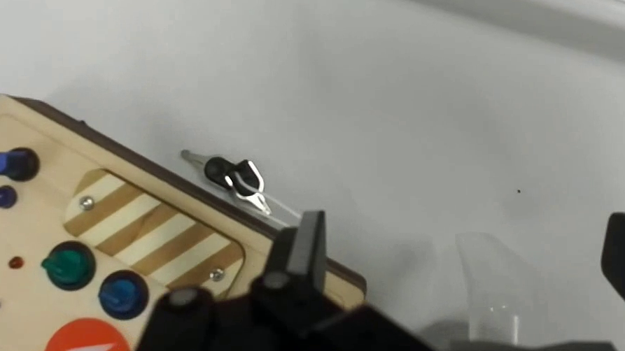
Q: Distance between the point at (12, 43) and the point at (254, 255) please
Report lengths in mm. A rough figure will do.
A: roughly 174 mm
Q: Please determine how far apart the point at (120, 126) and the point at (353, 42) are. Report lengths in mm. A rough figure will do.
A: About 129 mm.
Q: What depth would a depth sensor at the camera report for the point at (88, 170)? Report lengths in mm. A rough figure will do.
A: It's about 245 mm away.
